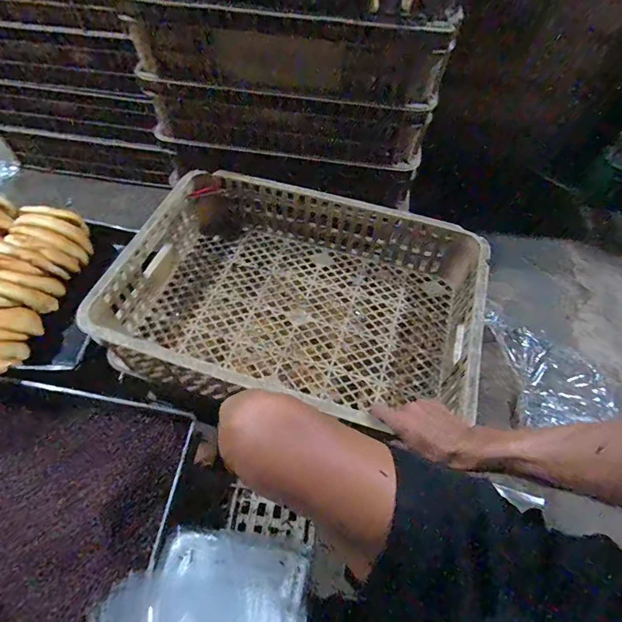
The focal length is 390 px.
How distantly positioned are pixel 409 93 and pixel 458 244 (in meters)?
0.30

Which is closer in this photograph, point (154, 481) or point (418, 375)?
point (154, 481)

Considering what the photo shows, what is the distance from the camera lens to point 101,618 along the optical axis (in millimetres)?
387

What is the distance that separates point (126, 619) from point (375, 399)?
1.420ft

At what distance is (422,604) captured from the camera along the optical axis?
0.41 meters

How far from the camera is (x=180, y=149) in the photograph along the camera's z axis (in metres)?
0.92

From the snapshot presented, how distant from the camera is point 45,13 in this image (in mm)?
853

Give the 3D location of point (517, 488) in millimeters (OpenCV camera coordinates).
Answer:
(218, 187, 408)

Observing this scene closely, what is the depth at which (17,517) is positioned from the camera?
43.9 centimetres

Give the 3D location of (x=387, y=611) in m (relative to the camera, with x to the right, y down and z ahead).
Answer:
(0.082, 0.320, 0.411)

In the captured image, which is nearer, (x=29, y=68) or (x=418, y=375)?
(x=418, y=375)

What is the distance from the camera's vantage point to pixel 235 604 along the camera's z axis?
1.327ft

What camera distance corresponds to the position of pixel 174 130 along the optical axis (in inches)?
34.75

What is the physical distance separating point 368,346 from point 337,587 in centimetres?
39.2

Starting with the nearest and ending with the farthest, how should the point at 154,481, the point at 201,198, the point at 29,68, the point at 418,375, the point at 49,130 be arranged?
the point at 154,481, the point at 418,375, the point at 201,198, the point at 29,68, the point at 49,130

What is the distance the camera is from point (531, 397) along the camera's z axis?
32.35 inches

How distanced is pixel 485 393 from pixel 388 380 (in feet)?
0.91

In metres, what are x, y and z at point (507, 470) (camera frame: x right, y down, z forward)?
(0.212, 0.173, 0.417)

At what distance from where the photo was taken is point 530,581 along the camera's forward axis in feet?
1.24

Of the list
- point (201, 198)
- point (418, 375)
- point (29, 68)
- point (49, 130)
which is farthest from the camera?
point (49, 130)

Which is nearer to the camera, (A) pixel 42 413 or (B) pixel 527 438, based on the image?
(B) pixel 527 438

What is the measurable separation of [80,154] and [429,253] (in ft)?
3.42

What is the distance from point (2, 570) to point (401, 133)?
0.91 metres
